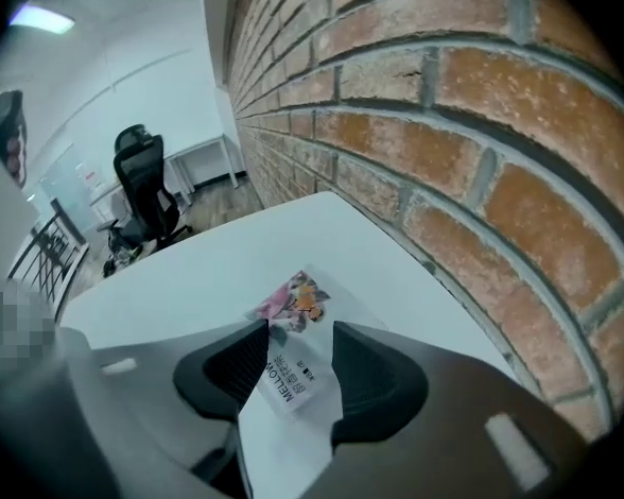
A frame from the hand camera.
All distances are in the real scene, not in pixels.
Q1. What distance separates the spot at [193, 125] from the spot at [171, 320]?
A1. 2.650 meters

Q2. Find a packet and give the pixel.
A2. [296, 298]

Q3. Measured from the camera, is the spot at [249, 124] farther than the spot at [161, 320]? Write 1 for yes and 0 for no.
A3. 1

